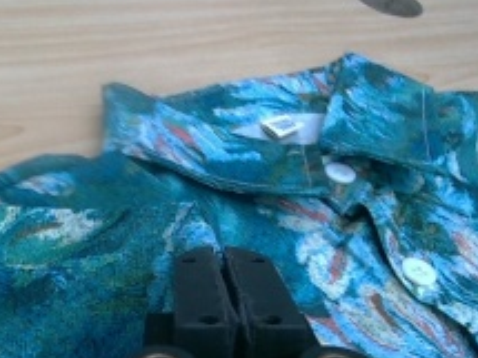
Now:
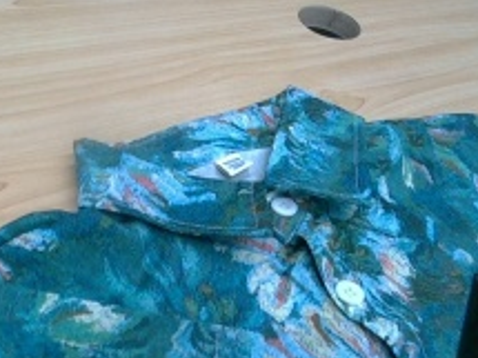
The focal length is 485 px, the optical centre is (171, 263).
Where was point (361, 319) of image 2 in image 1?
[434, 301]
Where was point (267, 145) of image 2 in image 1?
[321, 110]
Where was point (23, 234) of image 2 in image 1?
[34, 176]
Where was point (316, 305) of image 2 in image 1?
[377, 285]
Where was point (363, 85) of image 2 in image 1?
[427, 62]
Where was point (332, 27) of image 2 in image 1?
[391, 6]
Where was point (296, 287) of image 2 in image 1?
[353, 262]
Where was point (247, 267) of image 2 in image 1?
[296, 235]
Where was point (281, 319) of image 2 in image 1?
[334, 296]
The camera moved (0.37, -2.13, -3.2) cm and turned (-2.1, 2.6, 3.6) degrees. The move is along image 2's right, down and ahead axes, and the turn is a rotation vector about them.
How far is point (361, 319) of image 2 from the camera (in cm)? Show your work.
Same point in image 1: (434, 301)
Lens distortion: small
Without the rotation = (434, 301) rotated by (2.1, -2.6, -3.6) degrees = (407, 267)
Parallax in y = 267 - 319 = -52 px
Pixels from centre = 267 - 263 = 4 px
Depth = (focal length * move down - pixels from centre * move ahead) / parallax = (485 * (-2.13) - 4 * (-3.2)) / (-52) = (-1033.05 - (-12.8)) / (-52) = -1020.25 / (-52) = 19.6 cm
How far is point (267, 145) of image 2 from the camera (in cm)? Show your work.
Same point in image 1: (321, 110)
Lens distortion: small
Without the rotation = (321, 110) rotated by (2.1, -2.6, -3.6) degrees = (289, 84)
Parallax in y = 84 - 145 = -61 px
Pixels from centre = 84 - 263 = -179 px
Depth = (focal length * move down - pixels from centre * move ahead) / parallax = (485 * (-2.13) - (-179) * (-3.2)) / (-61) = (-1033.05 - 572.8) / (-61) = -1605.85 / (-61) = 26.3 cm
